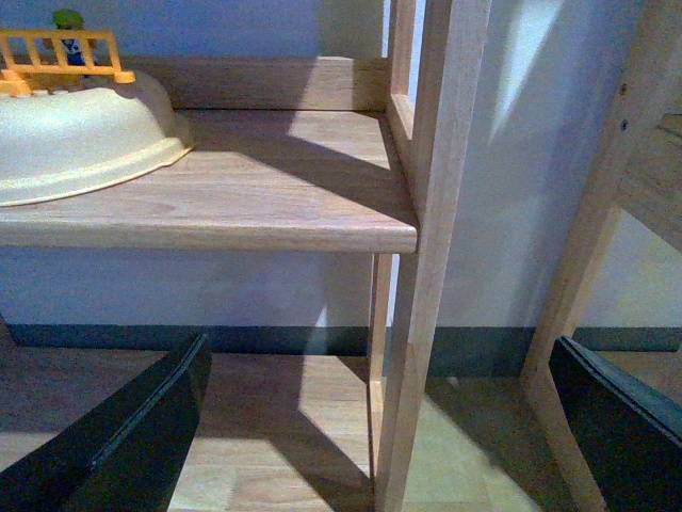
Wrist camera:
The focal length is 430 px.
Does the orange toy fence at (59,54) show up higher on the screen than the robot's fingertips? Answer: Yes.
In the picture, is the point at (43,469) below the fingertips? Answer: Yes.
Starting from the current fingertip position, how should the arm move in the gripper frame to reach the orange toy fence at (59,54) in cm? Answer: The fingertips will meet the orange toy fence at (59,54) after a gripper-frame move of 20.2cm to the left, 4.8cm up and 24.5cm forward.
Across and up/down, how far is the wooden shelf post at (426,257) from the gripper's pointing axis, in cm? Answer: The alignment correction needed for the wooden shelf post at (426,257) in gripper coordinates is 4.3cm to the right and 5.5cm down.
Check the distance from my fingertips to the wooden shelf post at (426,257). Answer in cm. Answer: Right now, the wooden shelf post at (426,257) is 16.0cm from the gripper tips.
